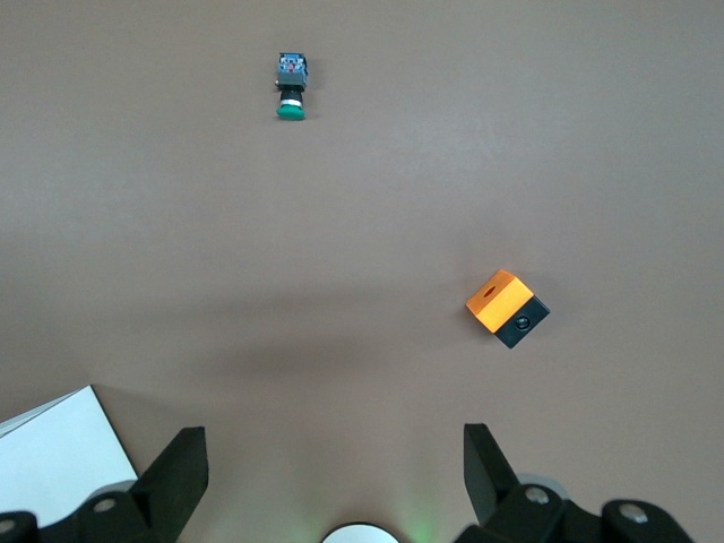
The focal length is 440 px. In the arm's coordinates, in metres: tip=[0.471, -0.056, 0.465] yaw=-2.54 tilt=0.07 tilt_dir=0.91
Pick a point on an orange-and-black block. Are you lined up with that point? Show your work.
Orange-and-black block: pixel (505, 307)
Where the gripper would land: (377, 268)
Offset right in the picture: about 0.165 m
Offset up in the picture: about -0.041 m
Picture right, in the arm's axes = (cos(yaw), sin(yaw)) = (cos(-2.54), sin(-2.54)) = (-0.824, -0.566)
Picture up, in the arm's axes = (-sin(yaw), cos(yaw)) = (0.566, -0.824)
Move = offset right * picture right + offset up * picture up = 0.165 * (-0.824, -0.566) + (-0.041) * (0.566, -0.824) = (-0.159, -0.060) m
Target = tip + move = (0.471, -0.056) + (-0.159, -0.060) = (0.312, -0.116) m
Distance to move = sqrt((-0.159)^2 + (-0.060)^2) = 0.170 m
Lined up (within 0.02 m)? 0.170 >= 0.02, so no
